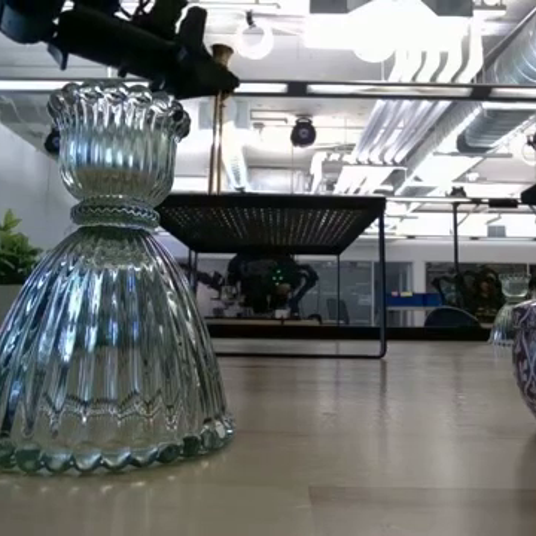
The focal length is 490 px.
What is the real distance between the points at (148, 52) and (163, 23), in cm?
4.1
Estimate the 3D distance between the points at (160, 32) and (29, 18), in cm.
14.2
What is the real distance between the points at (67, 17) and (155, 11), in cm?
10.0
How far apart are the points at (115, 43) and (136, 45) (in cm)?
2.5
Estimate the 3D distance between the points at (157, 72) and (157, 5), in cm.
7.6
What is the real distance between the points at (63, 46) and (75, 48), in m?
0.018
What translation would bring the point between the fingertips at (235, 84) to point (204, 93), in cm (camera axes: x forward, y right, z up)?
-0.6, -4.0, -1.4
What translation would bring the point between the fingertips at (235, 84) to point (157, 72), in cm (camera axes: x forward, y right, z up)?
-6.0, -8.9, -0.8
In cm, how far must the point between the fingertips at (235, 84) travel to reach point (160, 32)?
11.2
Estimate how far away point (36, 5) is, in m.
0.495
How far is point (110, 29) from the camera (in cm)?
54.1
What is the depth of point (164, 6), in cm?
57.4
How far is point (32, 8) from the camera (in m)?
0.498
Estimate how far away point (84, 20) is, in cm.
52.9
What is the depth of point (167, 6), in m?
0.576
